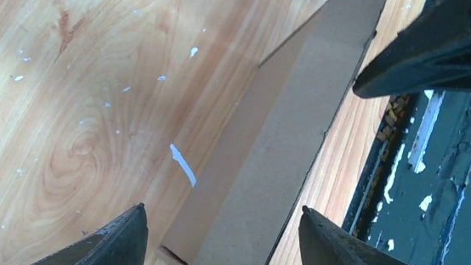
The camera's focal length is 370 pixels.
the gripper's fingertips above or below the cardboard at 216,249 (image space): Above.
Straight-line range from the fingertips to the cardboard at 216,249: 0.9 inches.
